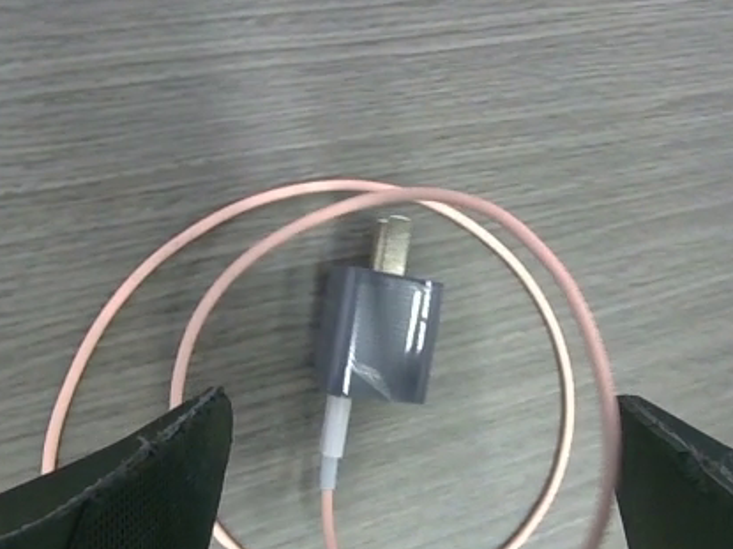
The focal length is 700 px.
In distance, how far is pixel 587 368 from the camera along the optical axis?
22.3 cm

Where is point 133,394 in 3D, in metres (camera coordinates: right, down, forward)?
(-0.062, 0.032, 0.190)

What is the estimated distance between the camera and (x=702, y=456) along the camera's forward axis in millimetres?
97

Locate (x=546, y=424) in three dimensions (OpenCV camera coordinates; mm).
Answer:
(59, 49, 219)

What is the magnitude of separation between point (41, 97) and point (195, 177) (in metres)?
0.04

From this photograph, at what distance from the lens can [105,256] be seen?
0.19 metres

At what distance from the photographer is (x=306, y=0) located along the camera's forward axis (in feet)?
0.67

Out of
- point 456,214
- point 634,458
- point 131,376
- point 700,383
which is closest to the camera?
point 634,458

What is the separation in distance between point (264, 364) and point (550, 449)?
0.10 m

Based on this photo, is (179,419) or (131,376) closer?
(179,419)

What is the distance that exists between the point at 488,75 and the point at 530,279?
65mm

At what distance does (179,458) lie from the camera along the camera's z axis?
119 millimetres

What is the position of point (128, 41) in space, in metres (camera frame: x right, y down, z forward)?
(-0.062, -0.061, 0.193)

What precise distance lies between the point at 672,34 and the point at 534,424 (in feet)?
0.47

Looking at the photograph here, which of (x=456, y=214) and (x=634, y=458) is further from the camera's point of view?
(x=456, y=214)

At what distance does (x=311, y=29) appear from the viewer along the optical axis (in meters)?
0.20

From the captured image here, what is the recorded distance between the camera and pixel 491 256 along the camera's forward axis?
0.22 meters

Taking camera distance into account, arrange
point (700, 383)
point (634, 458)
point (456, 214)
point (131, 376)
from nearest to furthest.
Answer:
1. point (634, 458)
2. point (131, 376)
3. point (456, 214)
4. point (700, 383)

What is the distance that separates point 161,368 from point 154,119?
0.218 feet

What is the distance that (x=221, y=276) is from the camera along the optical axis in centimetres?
18.6

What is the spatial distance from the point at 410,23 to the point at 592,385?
128 mm

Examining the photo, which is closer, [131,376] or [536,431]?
[131,376]

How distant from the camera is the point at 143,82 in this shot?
193mm
